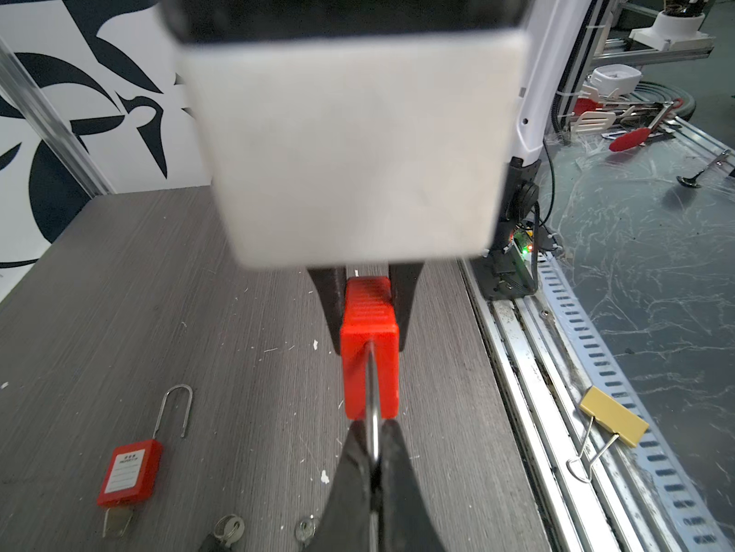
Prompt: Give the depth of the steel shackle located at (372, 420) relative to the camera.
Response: approx. 8.6 centimetres

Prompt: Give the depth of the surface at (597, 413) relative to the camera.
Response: approx. 30.6 centimetres

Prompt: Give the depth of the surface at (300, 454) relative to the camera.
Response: approx. 32.2 centimetres

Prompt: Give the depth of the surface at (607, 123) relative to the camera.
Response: approx. 66.0 centimetres

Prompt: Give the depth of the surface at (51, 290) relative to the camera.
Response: approx. 49.6 centimetres

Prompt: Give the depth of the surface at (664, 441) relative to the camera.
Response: approx. 29.8 centimetres

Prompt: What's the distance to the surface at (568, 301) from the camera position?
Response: approx. 40.3 centimetres

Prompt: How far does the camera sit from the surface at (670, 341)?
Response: approx. 35.8 centimetres

